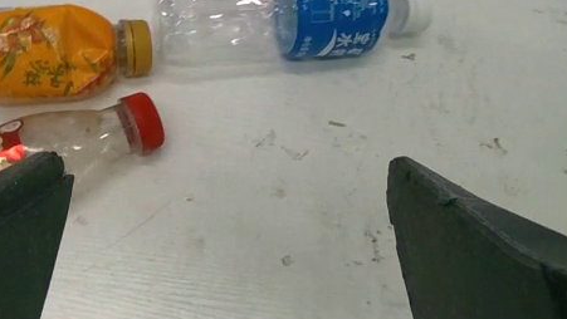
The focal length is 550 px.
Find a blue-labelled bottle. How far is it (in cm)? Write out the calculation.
Pixel: (236, 24)
Edge pixels: (156, 27), (430, 17)
Apparent size = √((430 - 156)² + (27 - 17)²) = 274 px
Actual size ≈ 21.3 cm
Distance = focal length · actual size / apparent size = 550 · 21.3 / 274 = 42.8 cm
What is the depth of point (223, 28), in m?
0.430
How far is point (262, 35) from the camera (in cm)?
43.4
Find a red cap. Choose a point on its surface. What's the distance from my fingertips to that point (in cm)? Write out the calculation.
Where the fingertips would meet: at (224, 165), depth ≈ 14.9 cm
Red cap: at (141, 108), depth ≈ 35.6 cm
Ahead = object depth - fingertip depth = 35.6 - 14.9 = 20.7 cm
Right of the fingertips ≈ -6.2 cm
Down from the fingertips ≈ -1.4 cm
Total distance = √(ahead² + right² + down²) = √(20.7² + (-6.2)² + (-1.4)²) = 21.7 cm
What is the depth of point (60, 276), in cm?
33.8
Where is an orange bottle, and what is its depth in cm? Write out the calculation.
Pixel: (52, 53)
Edge pixels: (58, 5), (64, 99)
Apparent size = √((64 - 58)² + (99 - 5)²) = 94 px
Actual size ≈ 6.3 cm
Distance = focal length · actual size / apparent size = 550 · 6.3 / 94 = 36.9 cm
